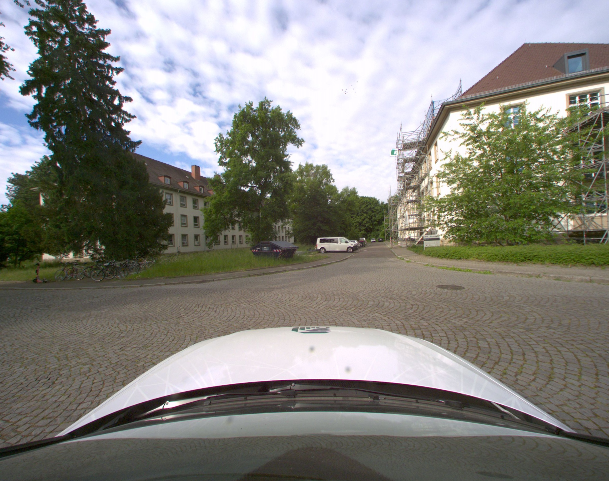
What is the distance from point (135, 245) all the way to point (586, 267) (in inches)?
1234

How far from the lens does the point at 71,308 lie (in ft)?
21.9

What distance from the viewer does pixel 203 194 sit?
158 feet

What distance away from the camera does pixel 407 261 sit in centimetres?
1495

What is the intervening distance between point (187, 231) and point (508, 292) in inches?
1802

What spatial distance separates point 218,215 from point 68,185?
1538 centimetres

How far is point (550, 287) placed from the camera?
6.26m

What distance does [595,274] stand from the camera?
7250mm

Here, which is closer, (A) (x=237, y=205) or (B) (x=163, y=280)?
(B) (x=163, y=280)

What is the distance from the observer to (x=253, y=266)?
574 inches

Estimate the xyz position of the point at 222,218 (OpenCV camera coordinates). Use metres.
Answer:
(-11.64, -3.08, 32.87)

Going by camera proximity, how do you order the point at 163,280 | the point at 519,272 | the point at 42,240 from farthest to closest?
1. the point at 42,240
2. the point at 163,280
3. the point at 519,272

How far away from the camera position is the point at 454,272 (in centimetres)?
937

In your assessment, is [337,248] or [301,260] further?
[337,248]

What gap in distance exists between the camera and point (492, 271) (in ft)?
30.6

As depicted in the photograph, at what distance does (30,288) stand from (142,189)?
15.5 meters

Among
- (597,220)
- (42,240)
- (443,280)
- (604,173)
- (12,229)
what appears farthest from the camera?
(12,229)

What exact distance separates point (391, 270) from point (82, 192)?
24765mm

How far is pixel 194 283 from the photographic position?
11.4 m

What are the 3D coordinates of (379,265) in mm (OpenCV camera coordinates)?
(4223, 1373, 12873)

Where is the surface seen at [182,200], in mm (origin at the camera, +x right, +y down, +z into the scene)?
(-22794, -7301, 43407)

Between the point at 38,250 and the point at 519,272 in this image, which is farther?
the point at 38,250

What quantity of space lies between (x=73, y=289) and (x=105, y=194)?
11.7m
